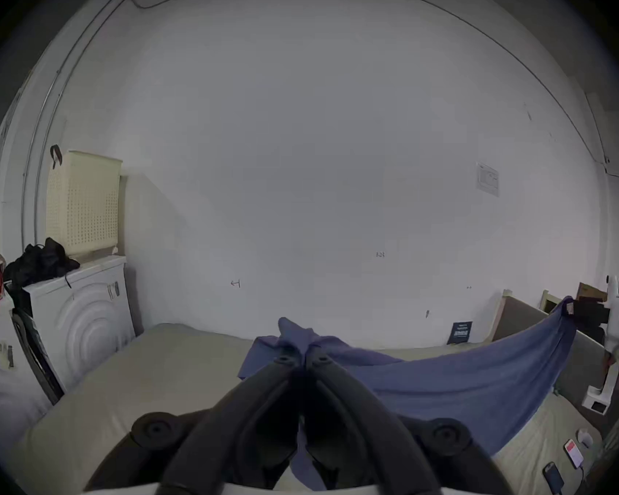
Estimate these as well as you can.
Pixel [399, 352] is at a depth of 36 in.
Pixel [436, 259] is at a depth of 36 in.
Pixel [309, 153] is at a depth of 33 in.
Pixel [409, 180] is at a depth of 34 in.
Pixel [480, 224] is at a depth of 36 in.
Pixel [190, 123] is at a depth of 31 in.
